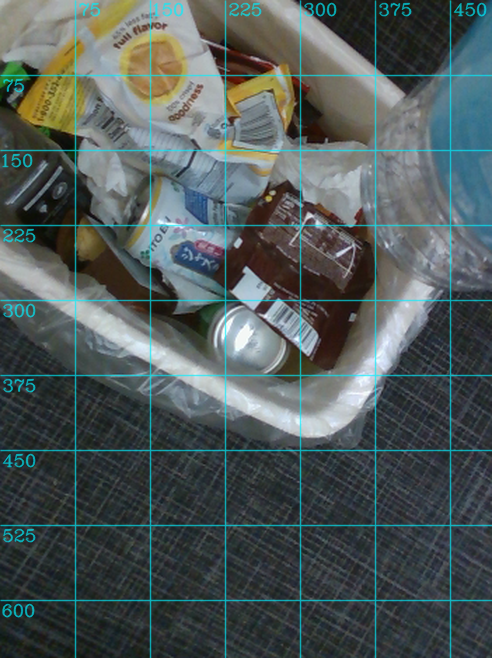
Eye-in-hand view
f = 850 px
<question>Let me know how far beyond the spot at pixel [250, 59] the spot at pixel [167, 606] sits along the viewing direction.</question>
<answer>~35.3 cm.</answer>
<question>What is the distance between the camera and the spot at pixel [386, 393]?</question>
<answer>~94.1 cm.</answer>
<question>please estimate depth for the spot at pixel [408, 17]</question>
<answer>~92.3 cm.</answer>
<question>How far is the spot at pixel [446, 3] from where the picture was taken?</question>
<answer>~93.3 cm.</answer>
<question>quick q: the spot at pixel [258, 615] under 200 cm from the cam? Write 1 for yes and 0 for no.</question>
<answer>1</answer>
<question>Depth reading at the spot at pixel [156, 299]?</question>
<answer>~58.2 cm.</answer>
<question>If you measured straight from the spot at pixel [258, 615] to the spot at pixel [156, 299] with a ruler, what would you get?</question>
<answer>~48.5 cm.</answer>
